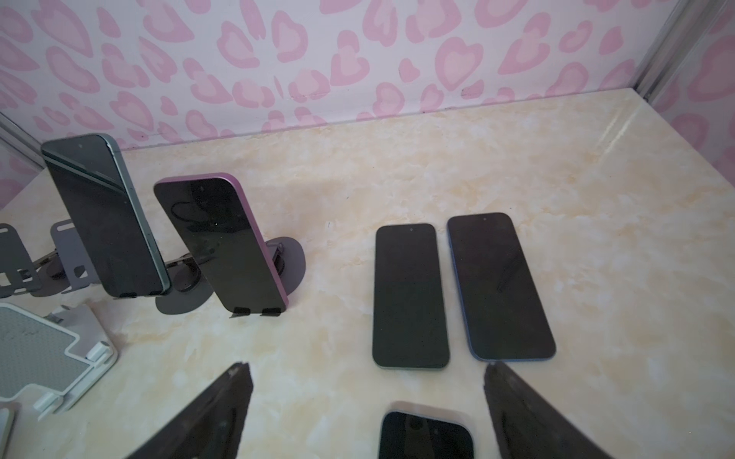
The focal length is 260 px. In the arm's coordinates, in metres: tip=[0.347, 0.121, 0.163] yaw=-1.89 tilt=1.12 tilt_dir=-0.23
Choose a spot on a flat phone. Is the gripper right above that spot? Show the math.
Flat phone: at (425, 435)
Spot straight below the gripper: (394, 410)
Gap right in the picture ≈ 0.023 m
Gap up in the picture ≈ -0.017 m
Picture right, in the arm's axes = (cos(yaw), sin(yaw)) = (cos(-1.89), sin(-1.89)) = (-0.314, -0.949)
Picture up, in the arm's axes = (-sin(yaw), cos(yaw)) = (0.949, -0.314)
Move = gap right * picture right + gap up * picture up = 0.023 * (-0.314, -0.949) + (-0.017) * (0.949, -0.314) = (-0.023, -0.016) m
Target = tip + move = (0.347, 0.121) + (-0.023, -0.016) = (0.324, 0.105) m
Distance to move = sqrt((-0.023)^2 + (-0.016)^2) = 0.028 m
Lined up (within 0.02 m)? 0.028 >= 0.02, so no
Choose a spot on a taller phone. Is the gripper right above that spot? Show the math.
Taller phone: at (103, 218)
Spot straight below the gripper: (394, 410)
Gap right in the picture ≈ -0.252 m
Gap up in the picture ≈ 0.138 m
Picture right, in the arm's axes = (cos(yaw), sin(yaw)) = (cos(-1.89), sin(-1.89)) = (-0.314, -0.949)
Picture up, in the arm's axes = (-sin(yaw), cos(yaw)) = (0.949, -0.314)
Move = gap right * picture right + gap up * picture up = -0.252 * (-0.314, -0.949) + 0.138 * (0.949, -0.314) = (0.210, 0.196) m
Target = tip + move = (0.347, 0.121) + (0.210, 0.196) = (0.557, 0.317) m
Distance to move = sqrt(0.210^2 + 0.196^2) = 0.287 m
Lined up (within 0.02 m)? 0.287 >= 0.02, so no
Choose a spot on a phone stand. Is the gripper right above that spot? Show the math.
Phone stand: at (292, 258)
Spot straight below the gripper: (394, 410)
Gap right in the picture ≈ -0.115 m
Gap up in the picture ≈ 0.150 m
Picture right, in the arm's axes = (cos(yaw), sin(yaw)) = (cos(-1.89), sin(-1.89)) = (-0.314, -0.949)
Picture up, in the arm's axes = (-sin(yaw), cos(yaw)) = (0.949, -0.314)
Move = gap right * picture right + gap up * picture up = -0.115 * (-0.314, -0.949) + 0.150 * (0.949, -0.314) = (0.178, 0.062) m
Target = tip + move = (0.347, 0.121) + (0.178, 0.062) = (0.525, 0.183) m
Distance to move = sqrt(0.178^2 + 0.062^2) = 0.188 m
Lined up (within 0.02 m)? 0.188 >= 0.02, so no
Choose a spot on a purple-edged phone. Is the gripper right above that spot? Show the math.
Purple-edged phone: at (223, 242)
Spot straight below the gripper: (394, 410)
Gap right in the picture ≈ -0.132 m
Gap up in the picture ≈ 0.110 m
Picture right, in the arm's axes = (cos(yaw), sin(yaw)) = (cos(-1.89), sin(-1.89)) = (-0.314, -0.949)
Picture up, in the arm's axes = (-sin(yaw), cos(yaw)) = (0.949, -0.314)
Move = gap right * picture right + gap up * picture up = -0.132 * (-0.314, -0.949) + 0.110 * (0.949, -0.314) = (0.146, 0.091) m
Target = tip + move = (0.347, 0.121) + (0.146, 0.091) = (0.493, 0.212) m
Distance to move = sqrt(0.146^2 + 0.091^2) = 0.172 m
Lined up (within 0.02 m)? 0.172 >= 0.02, so no
